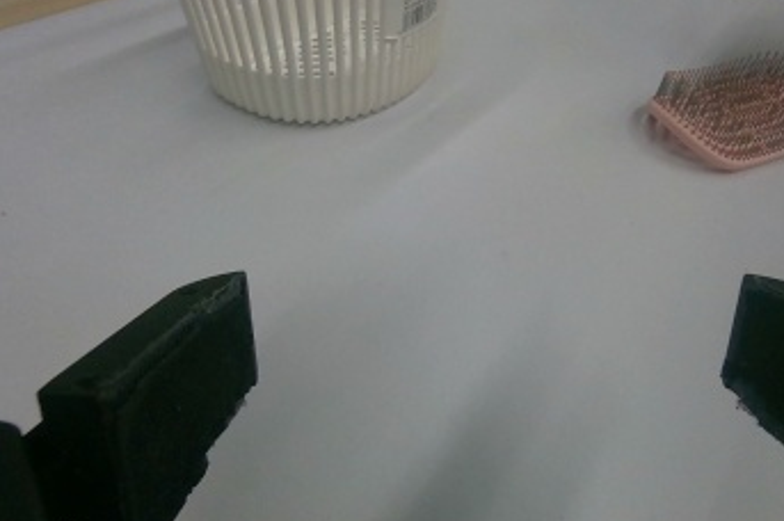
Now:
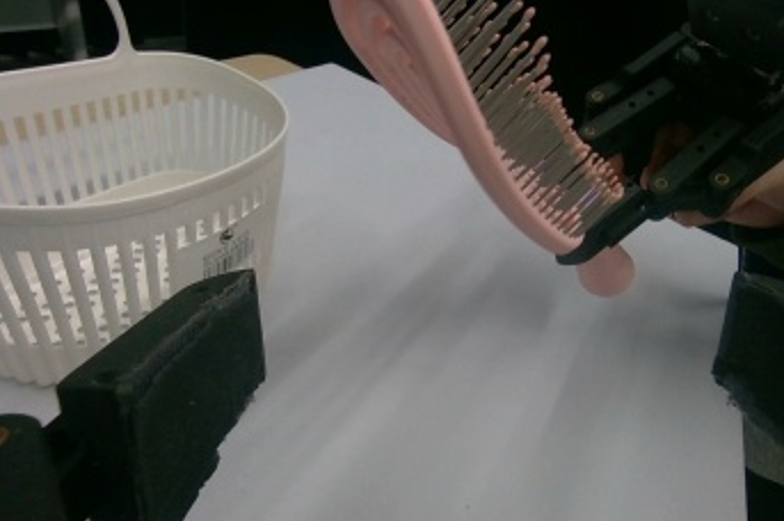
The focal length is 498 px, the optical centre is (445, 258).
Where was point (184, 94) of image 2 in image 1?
out of view
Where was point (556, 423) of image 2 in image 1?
[713, 177]
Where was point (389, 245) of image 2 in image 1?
[541, 40]
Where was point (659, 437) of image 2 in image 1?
out of view
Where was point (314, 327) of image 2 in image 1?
[482, 98]
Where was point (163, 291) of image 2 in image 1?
[374, 31]
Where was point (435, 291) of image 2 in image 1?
[588, 75]
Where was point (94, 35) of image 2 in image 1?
out of view
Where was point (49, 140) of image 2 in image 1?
out of view
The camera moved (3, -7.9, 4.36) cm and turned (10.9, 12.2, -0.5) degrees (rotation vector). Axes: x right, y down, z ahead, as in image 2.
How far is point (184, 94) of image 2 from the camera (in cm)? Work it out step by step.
Same point in image 1: out of view, so can't triangulate
Depth by eye ~ 28.0 cm
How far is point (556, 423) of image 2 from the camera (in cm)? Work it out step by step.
Same point in image 1: (713, 177)
Lens distortion: small
Without the rotation = (713, 177) rotated by (-10.9, -12.2, 0.5) degrees = (586, 277)
Parallax in y = 277 - 423 = -146 px
Pixels from centre = 277 - 258 = 19 px
Depth = (focal length * move down - pixels from centre * move ahead) / parallax = (498 * (-7.9) - 19 * 4.36) / (-146) = (-3934.2 - 82.84) / (-146) = -4017.04 / (-146) = 27.5 cm
